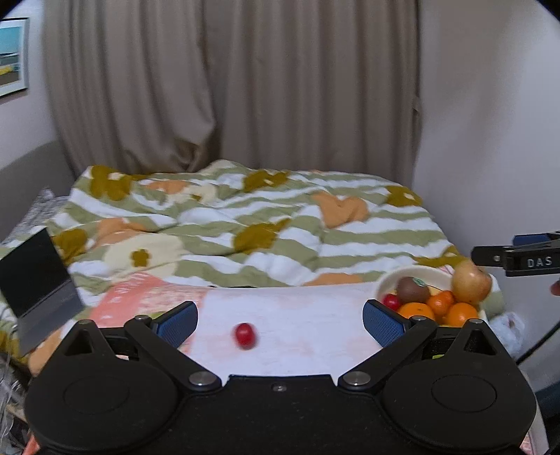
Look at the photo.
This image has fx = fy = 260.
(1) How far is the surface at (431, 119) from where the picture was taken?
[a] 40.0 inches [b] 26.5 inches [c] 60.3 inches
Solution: [a] 40.0 inches
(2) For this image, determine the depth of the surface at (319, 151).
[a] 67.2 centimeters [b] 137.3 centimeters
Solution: [b] 137.3 centimeters
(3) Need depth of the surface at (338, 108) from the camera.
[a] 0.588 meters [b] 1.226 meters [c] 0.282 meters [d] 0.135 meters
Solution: [b] 1.226 meters
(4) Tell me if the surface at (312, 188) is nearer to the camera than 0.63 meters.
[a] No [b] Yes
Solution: [a] No
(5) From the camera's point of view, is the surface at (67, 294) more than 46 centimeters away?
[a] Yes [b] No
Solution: [a] Yes
